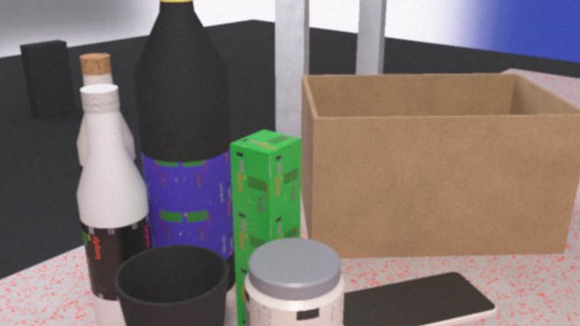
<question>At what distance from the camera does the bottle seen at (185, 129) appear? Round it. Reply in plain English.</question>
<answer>About 54cm.</answer>
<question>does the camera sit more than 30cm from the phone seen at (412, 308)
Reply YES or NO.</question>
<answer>YES</answer>
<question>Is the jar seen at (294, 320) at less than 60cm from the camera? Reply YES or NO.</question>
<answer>YES</answer>
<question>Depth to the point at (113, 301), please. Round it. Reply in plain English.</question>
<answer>Roughly 54cm.</answer>
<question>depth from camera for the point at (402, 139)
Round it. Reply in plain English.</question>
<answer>That's 64cm.</answer>
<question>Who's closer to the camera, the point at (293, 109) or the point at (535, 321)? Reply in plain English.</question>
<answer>The point at (535, 321) is closest.</answer>
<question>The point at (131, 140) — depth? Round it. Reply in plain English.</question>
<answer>Roughly 65cm from the viewpoint.</answer>
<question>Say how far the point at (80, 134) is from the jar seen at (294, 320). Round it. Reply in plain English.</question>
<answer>About 34cm apart.</answer>
